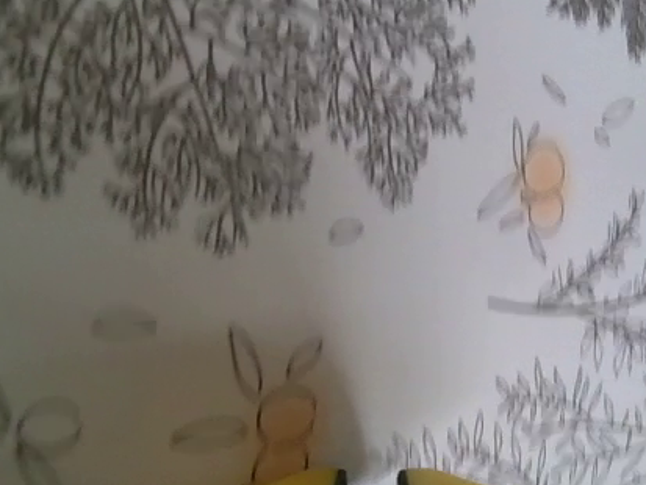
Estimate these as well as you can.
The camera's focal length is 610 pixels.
the spot at pixel (482, 334)-the spot at pixel (213, 140) closer to camera = The spot at pixel (213, 140)
d(the spot at pixel (491, 359), the spot at pixel (315, 49)) = 6 cm
the spot at pixel (315, 49) distance to camera = 8 cm
spatial distance the spot at pixel (482, 334) to the spot at pixel (543, 16) = 6 cm
the spot at pixel (440, 246) range from camera = 10 cm
the spot at pixel (288, 108) depth estimate = 8 cm
depth to the spot at pixel (543, 16) = 10 cm
distance from the spot at pixel (213, 140) to the spot at pixel (288, 108) = 1 cm
